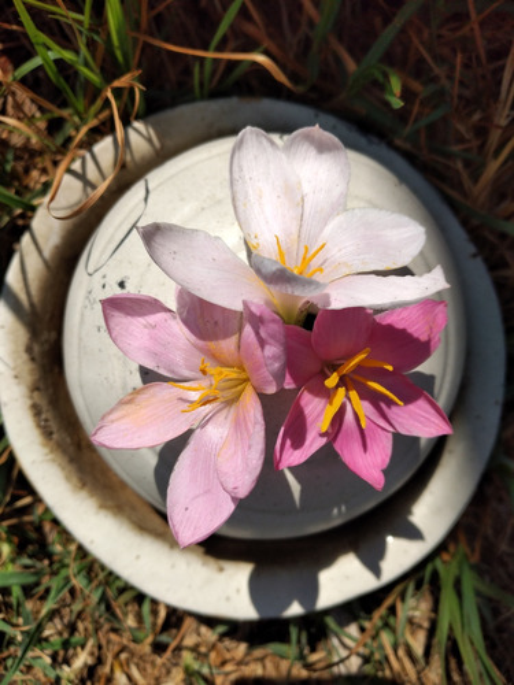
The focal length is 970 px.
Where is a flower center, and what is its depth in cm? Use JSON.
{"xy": [350, 389], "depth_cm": 25.0}
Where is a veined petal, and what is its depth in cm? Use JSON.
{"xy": [378, 289], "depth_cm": 23.6}
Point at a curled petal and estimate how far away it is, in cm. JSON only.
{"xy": [198, 488], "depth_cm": 24.9}
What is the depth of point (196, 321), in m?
0.246
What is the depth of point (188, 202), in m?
0.311
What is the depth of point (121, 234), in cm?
31.9
